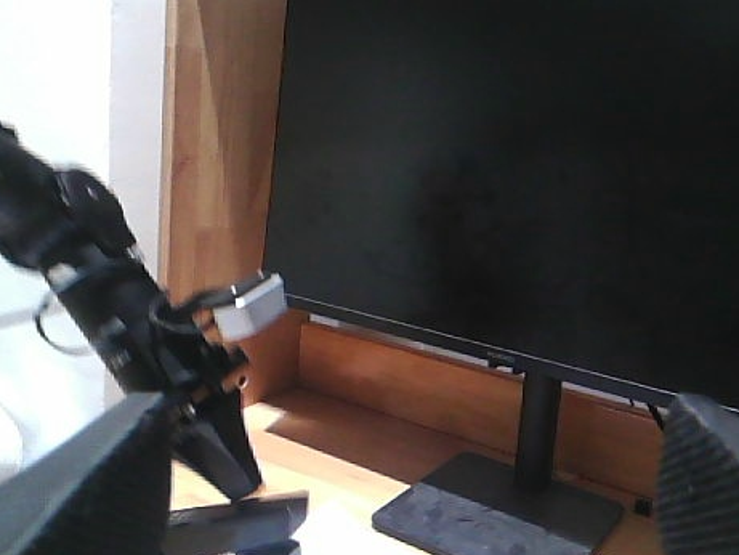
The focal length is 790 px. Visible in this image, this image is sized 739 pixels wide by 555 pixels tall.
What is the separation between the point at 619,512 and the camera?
0.708 metres

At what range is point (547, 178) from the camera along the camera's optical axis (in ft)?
2.026

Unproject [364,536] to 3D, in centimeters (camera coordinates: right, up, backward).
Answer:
(-0.4, -21.5, -66.6)

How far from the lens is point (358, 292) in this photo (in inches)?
28.92

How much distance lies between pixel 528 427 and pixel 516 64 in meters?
0.328

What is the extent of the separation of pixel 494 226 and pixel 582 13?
180 millimetres

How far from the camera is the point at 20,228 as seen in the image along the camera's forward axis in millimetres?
510

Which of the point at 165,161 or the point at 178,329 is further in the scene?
the point at 165,161

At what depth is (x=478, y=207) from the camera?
2.156ft

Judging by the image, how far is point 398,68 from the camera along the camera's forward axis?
2.242 ft

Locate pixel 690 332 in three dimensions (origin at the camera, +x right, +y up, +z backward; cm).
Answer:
(23.1, -4.0, -56.2)

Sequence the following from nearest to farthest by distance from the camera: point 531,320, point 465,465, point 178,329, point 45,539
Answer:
point 45,539 < point 178,329 < point 531,320 < point 465,465

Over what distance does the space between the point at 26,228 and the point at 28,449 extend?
0.509 metres

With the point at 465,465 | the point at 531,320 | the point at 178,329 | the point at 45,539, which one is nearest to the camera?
the point at 45,539

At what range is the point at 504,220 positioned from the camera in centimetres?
64.4

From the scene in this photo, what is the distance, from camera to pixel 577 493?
0.734 meters

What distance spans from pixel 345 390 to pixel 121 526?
2.849ft

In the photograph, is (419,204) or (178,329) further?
(419,204)

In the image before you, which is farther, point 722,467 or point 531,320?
point 531,320

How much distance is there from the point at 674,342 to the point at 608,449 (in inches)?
9.04

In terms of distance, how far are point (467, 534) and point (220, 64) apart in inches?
19.64

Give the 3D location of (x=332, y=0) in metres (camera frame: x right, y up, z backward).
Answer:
(-0.034, 0.252, -0.716)

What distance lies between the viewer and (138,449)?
106 millimetres
